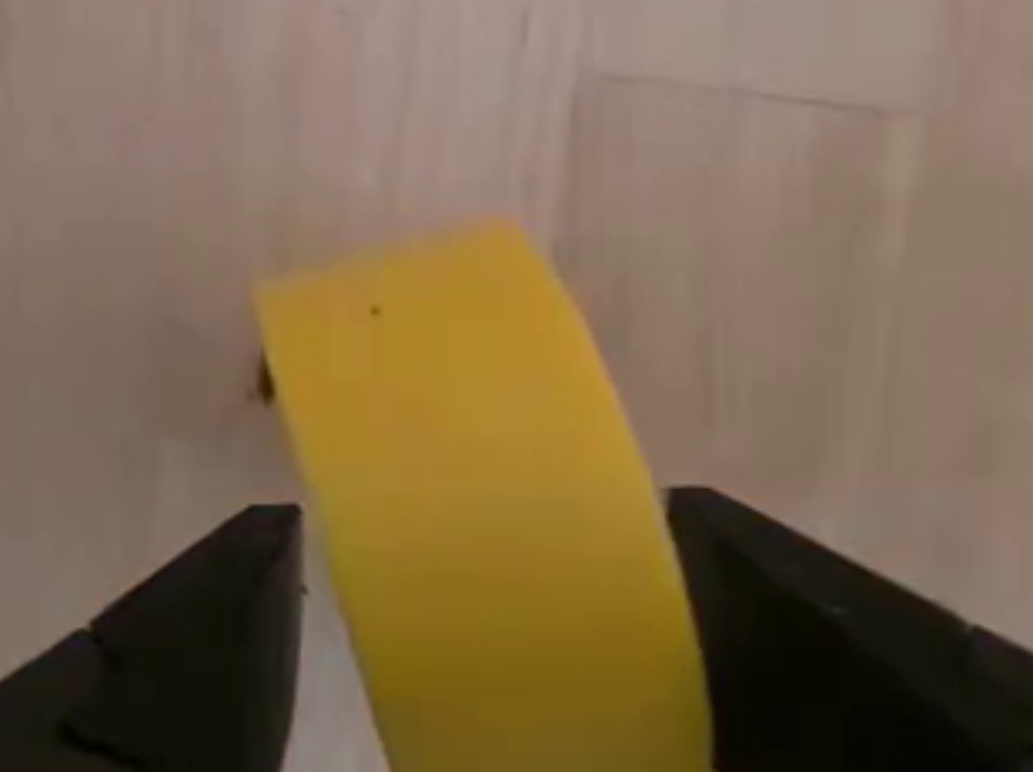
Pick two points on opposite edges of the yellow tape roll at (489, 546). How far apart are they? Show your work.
Physical span ~ 2.6 cm
Opposite edges: (335, 603), (655, 498)
Span in pixels = sqrt((655 - 335)**2 + (603 - 498)**2) = 337 px
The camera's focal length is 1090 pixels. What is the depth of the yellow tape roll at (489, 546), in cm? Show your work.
Distance = focal length * physical span / span in pixels = 1090 * 2.6 / 337 = 8.4 cm
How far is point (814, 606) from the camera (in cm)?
7.7
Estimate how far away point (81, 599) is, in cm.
13.2
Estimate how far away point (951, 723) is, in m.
0.061
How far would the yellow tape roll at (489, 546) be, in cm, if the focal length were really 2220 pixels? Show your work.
Distance = focal length * physical span / span in pixels = 2220 * 2.6 / 337 = 17.1 cm
